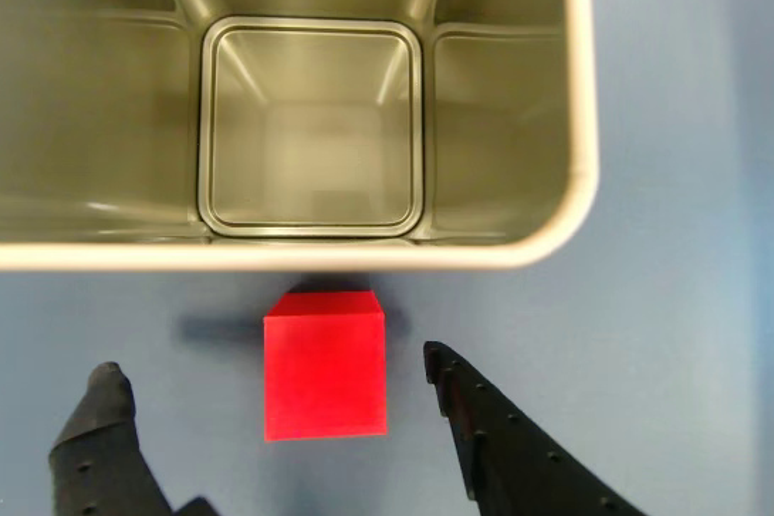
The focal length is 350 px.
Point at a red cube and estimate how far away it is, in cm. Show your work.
Position in the image: (323, 337)
Endpoints: (264, 367), (383, 365)
Apparent size = sqrt((383 - 264)^2 + (367 - 365)^2) = 119 px
Physical size: about 3.7 cm
Distance = focal length * physical size / apparent size = 350 * 3.7 / 119 = 10.9 cm
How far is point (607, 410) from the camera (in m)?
0.151
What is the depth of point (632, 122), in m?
0.154
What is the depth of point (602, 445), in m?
0.151
